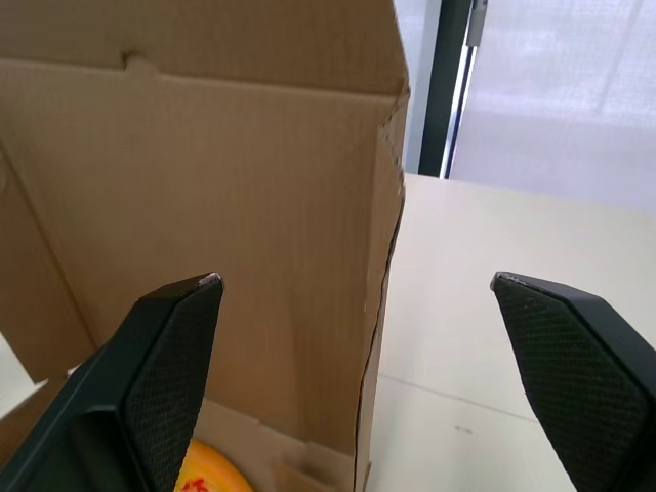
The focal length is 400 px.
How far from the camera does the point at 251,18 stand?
0.293ft

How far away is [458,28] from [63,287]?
0.642 meters

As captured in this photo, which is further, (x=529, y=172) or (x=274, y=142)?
(x=529, y=172)

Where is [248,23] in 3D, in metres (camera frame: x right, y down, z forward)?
(-0.018, -0.051, 0.091)

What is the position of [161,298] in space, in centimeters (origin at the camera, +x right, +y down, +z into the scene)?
(-3.2, 1.0, 7.6)

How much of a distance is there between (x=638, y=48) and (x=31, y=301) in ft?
2.475

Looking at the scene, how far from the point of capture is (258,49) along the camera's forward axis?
95 mm

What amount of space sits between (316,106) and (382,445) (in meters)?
0.187

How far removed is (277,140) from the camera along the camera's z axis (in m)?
0.112

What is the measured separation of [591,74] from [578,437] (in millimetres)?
699

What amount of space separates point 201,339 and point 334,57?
0.222 feet

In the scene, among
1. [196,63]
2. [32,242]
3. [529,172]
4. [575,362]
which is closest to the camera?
[575,362]

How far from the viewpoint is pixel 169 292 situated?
8.0 cm

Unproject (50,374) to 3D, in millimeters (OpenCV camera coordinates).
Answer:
(-154, 71, 218)

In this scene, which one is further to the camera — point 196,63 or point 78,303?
point 78,303

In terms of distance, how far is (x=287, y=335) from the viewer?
0.157 meters

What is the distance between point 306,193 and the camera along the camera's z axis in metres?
0.118

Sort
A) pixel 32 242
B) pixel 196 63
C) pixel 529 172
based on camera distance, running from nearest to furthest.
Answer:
1. pixel 196 63
2. pixel 32 242
3. pixel 529 172

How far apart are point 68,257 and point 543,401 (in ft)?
0.699

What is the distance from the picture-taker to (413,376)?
0.253m

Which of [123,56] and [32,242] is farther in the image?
[32,242]

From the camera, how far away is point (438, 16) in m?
0.619

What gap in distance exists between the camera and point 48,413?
5.5cm
